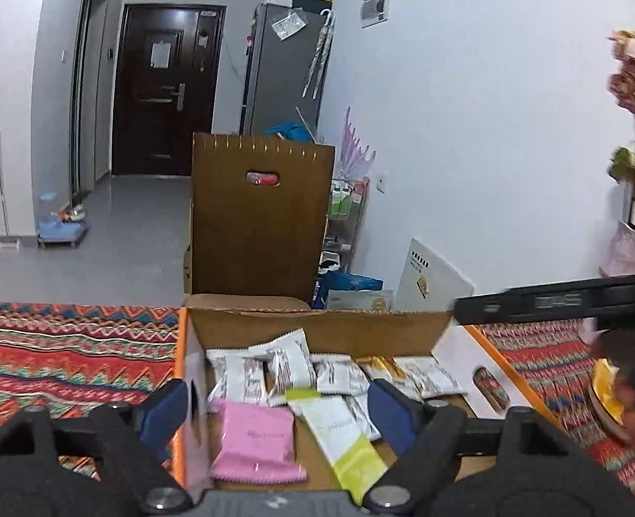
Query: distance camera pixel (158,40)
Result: 3.6 m.
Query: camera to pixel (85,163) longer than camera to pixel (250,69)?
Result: Yes.
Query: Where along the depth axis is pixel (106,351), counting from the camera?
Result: 0.4 m.
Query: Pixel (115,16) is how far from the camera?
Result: 3.2 m.
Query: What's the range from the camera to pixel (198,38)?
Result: 3.8 m.
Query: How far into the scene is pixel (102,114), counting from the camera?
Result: 3.5 m.
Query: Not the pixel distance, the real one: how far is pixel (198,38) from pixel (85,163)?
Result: 1.9 m.
